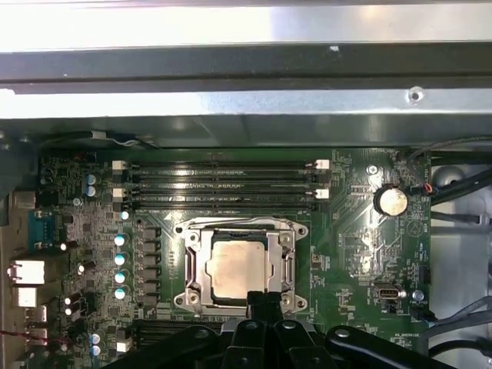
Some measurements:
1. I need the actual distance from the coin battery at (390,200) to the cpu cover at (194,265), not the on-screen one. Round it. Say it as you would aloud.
fifteen centimetres
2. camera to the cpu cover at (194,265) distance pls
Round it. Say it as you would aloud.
twenty-three centimetres
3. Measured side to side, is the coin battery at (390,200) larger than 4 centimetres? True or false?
false
